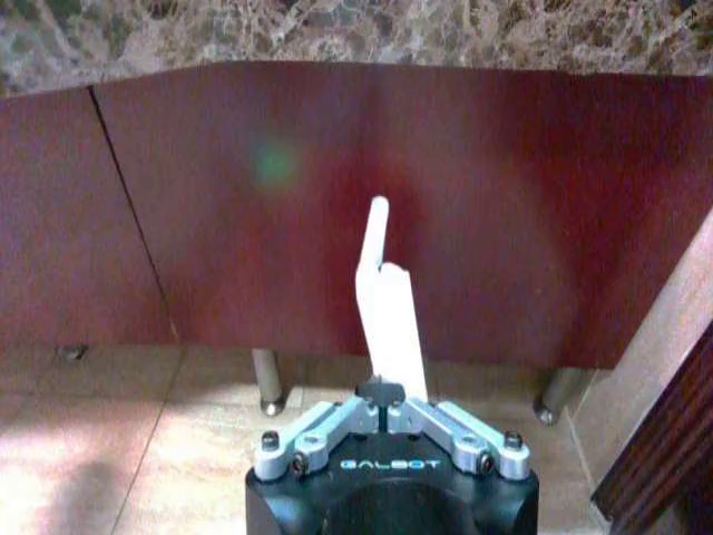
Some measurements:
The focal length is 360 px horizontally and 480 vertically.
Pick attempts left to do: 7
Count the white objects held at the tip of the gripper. Just one.
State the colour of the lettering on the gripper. The lettering is light blue.
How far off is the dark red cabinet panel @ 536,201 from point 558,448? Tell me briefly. About 0.451 m, straight-line.
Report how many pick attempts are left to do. 7 pick attempts.
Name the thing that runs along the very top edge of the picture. It is a brown and cream stone-patterned countertop.
